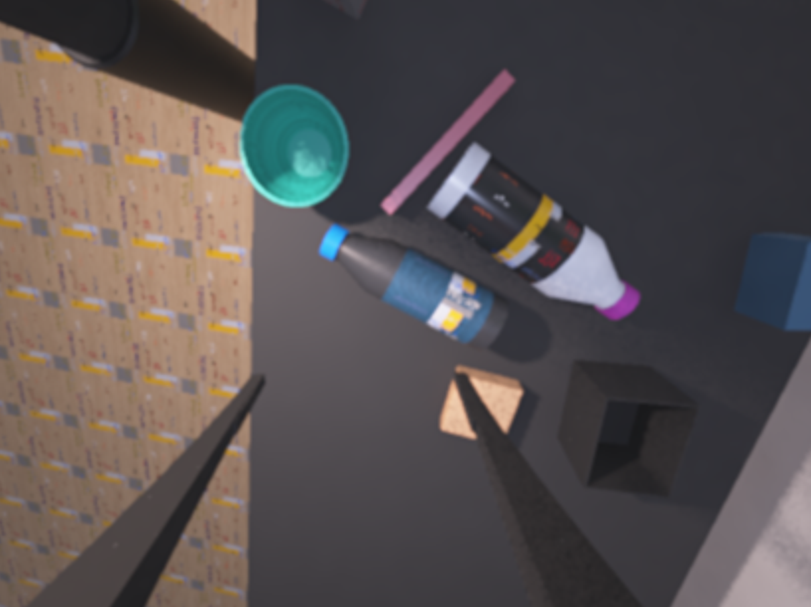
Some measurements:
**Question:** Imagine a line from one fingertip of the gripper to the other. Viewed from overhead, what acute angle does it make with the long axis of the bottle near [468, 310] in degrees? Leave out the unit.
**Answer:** 28

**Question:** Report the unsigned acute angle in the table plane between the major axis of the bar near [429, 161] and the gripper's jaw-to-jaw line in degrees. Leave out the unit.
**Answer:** 46

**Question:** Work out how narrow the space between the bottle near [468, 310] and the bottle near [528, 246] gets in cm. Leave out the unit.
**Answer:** 2

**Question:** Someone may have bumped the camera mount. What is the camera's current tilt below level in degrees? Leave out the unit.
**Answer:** 72

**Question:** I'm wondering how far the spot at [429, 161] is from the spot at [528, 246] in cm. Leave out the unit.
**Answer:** 10

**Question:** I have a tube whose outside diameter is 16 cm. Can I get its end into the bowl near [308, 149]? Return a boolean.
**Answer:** false

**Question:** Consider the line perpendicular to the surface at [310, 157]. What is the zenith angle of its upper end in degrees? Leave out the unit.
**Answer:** 0

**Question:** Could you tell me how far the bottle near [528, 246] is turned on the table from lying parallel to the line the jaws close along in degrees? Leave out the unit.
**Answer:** 36

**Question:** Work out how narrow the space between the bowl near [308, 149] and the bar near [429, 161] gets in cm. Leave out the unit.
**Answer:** 4

